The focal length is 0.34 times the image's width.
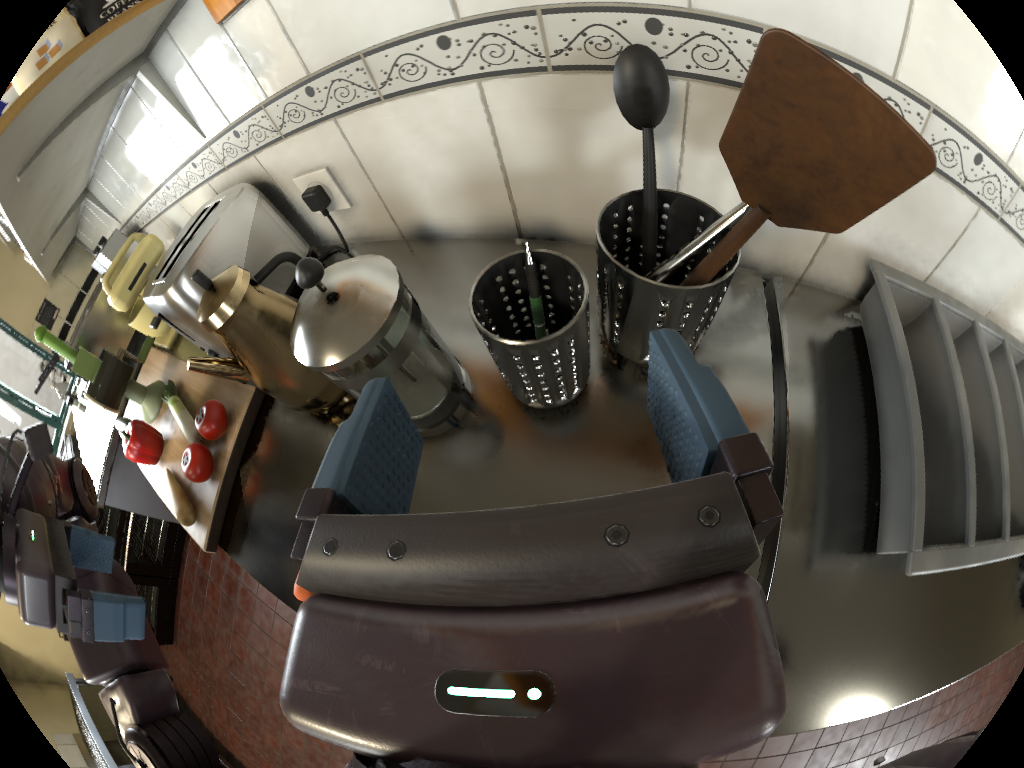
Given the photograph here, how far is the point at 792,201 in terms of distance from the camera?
0.111 m

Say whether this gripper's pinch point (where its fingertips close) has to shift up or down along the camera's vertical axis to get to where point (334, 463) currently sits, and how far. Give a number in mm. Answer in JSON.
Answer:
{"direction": "down", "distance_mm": 21}

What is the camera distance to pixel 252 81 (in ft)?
0.799

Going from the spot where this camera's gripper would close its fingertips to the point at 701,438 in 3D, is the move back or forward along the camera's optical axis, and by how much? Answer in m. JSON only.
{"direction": "back", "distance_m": 0.055}

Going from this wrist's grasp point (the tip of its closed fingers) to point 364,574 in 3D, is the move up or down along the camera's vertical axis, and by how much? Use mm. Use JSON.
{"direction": "down", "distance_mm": 35}

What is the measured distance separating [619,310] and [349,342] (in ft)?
0.728

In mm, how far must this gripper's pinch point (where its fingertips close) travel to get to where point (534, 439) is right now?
218

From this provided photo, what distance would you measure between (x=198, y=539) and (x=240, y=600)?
4.926ft

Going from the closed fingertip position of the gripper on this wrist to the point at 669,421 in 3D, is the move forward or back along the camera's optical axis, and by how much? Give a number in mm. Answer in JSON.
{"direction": "back", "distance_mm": 30}

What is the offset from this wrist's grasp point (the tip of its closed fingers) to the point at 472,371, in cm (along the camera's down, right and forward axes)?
(-1.7, -4.8, 25.7)

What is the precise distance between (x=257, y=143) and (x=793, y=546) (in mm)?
851

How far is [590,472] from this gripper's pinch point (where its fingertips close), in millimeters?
215

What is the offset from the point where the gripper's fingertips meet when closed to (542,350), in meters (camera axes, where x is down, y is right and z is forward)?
(-0.027, 0.017, 0.117)

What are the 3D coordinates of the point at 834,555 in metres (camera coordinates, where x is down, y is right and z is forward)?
(0.174, 0.328, 0.221)

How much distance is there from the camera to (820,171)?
0.276ft

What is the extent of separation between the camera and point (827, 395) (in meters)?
0.287

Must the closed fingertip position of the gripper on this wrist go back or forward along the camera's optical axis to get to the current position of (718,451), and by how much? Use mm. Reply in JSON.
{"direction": "back", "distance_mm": 59}

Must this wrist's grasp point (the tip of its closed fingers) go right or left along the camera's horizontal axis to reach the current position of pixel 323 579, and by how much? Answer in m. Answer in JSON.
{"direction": "left", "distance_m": 0.044}

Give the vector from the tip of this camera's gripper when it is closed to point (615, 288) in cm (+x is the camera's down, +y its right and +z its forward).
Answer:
(-8.3, 8.2, 14.8)

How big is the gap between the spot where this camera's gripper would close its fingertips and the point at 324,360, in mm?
152
